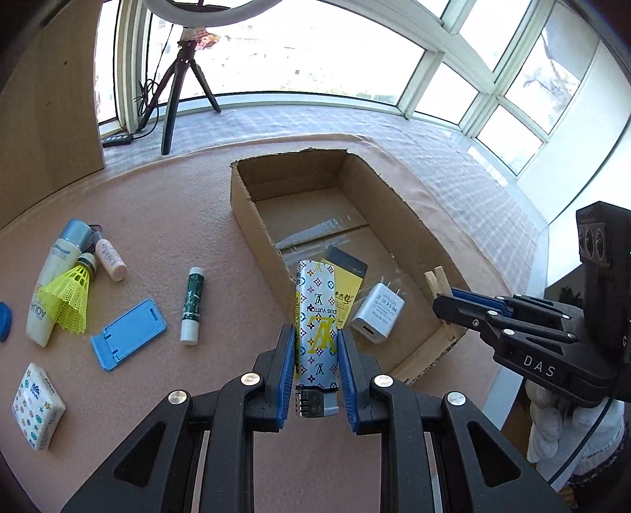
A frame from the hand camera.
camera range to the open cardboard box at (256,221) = 19.6 centimetres
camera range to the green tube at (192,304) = 18.7 centimetres
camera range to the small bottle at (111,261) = 17.5 centimetres
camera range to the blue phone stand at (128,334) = 16.2 centimetres
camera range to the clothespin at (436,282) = 17.0 centimetres
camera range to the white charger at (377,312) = 21.9 centimetres
